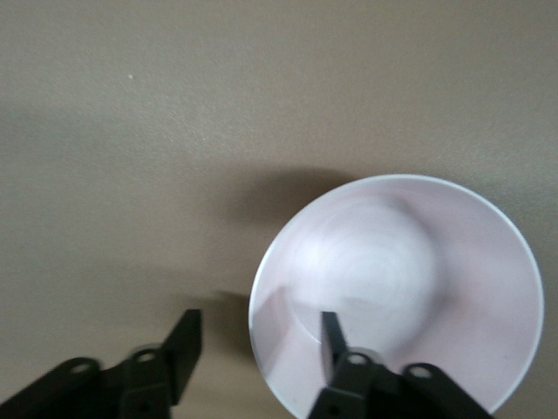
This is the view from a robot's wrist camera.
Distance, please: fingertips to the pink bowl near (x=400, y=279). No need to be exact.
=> 8 centimeters
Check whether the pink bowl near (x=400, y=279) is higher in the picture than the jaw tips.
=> yes
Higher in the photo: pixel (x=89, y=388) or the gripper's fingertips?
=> the gripper's fingertips
